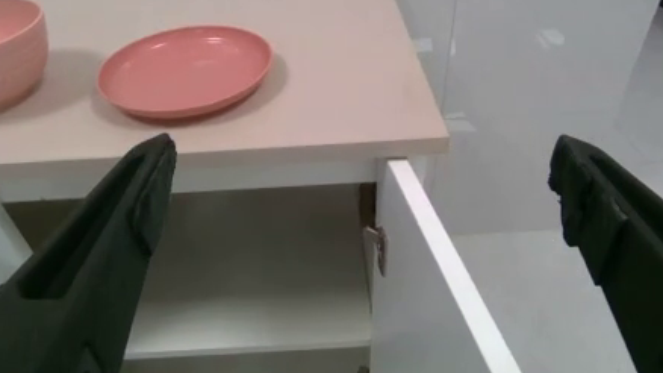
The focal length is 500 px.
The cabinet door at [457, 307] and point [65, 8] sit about sixty-one centimetres from each other.
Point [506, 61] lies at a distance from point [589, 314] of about fifty-nine centimetres.
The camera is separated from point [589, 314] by one hundred nine centimetres.
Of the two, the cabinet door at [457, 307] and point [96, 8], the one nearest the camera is the cabinet door at [457, 307].
